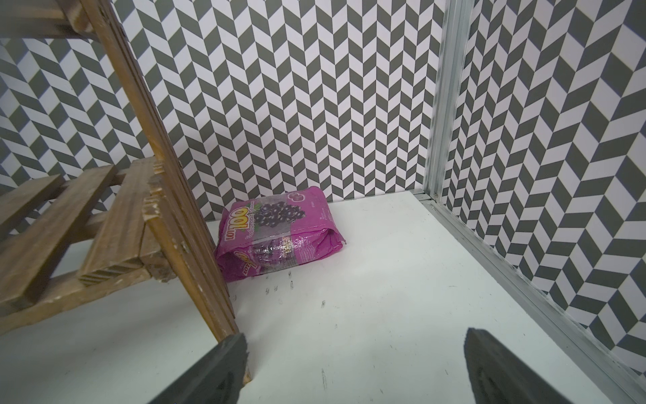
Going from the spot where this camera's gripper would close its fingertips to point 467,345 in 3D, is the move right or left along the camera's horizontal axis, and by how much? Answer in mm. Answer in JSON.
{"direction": "right", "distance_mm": 46}

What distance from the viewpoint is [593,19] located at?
221 millimetres

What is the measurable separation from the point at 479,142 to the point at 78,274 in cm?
48.2

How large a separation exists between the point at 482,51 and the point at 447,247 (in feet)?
0.958

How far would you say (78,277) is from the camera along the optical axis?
0.366 feet

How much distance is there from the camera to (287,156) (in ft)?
1.468

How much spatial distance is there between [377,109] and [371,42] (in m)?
0.101

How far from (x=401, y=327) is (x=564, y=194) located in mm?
243

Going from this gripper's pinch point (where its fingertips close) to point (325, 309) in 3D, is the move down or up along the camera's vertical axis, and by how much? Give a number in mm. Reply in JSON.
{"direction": "down", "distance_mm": 59}

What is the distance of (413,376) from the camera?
205mm

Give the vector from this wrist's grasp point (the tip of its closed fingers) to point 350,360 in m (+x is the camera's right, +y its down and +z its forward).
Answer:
(0.008, 0.085, 0.124)

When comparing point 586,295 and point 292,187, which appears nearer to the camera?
point 586,295

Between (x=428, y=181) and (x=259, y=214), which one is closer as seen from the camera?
(x=259, y=214)

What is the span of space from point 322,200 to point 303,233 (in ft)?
0.312

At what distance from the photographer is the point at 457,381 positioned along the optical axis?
0.200 meters

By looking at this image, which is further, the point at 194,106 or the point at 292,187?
the point at 292,187

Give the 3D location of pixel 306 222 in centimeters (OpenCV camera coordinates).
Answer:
(-4.2, 1.7, 32.6)

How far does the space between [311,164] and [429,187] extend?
269 mm

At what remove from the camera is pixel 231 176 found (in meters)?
0.443

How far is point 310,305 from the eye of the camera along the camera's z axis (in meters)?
0.271

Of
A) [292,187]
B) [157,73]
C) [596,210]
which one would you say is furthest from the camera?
[292,187]

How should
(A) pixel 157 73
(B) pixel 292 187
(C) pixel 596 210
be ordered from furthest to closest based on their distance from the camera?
1. (B) pixel 292 187
2. (A) pixel 157 73
3. (C) pixel 596 210

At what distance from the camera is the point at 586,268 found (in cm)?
25.4

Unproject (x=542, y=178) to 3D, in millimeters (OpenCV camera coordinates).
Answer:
(266, -38, 291)

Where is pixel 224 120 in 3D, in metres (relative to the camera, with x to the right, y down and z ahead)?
(-0.196, -0.146, 0.395)

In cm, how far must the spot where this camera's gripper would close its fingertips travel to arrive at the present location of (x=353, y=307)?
18.2

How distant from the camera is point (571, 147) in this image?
9.99 inches
